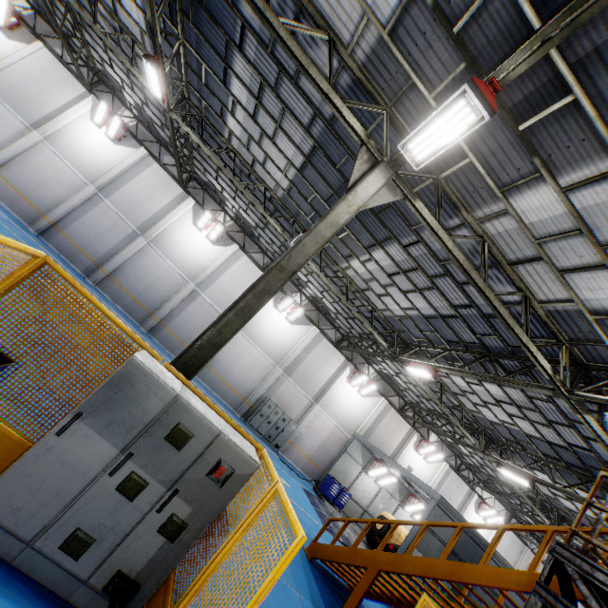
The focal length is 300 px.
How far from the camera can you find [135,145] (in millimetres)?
19094

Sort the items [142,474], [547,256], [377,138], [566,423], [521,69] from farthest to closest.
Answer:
[566,423] > [377,138] > [547,256] > [521,69] > [142,474]

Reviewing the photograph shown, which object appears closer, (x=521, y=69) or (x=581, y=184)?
(x=521, y=69)

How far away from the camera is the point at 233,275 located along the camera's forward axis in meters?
20.5

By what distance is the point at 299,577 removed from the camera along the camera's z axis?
7844 millimetres

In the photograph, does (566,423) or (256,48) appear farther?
(566,423)

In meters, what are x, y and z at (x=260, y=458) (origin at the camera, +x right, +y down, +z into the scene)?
(-0.64, 2.29, 4.50)

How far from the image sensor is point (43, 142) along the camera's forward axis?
57.8ft

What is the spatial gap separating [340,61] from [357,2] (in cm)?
121

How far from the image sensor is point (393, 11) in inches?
216

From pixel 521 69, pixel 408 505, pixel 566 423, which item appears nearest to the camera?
pixel 521 69

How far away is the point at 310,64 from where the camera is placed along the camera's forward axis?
6.28m

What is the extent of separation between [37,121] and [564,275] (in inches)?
1017

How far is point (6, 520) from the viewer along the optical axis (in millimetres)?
3047

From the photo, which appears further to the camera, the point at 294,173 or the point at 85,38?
the point at 85,38

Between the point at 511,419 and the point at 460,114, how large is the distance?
14.1m

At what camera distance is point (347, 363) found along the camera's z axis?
22.8 m

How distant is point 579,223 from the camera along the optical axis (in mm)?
5832

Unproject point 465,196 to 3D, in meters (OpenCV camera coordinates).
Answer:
(3.82, -2.55, 7.20)

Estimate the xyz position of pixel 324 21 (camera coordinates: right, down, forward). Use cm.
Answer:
(43, -599, 645)

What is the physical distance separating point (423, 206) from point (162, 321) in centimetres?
1707

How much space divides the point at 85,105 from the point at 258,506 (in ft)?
78.4

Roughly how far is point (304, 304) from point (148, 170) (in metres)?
13.3
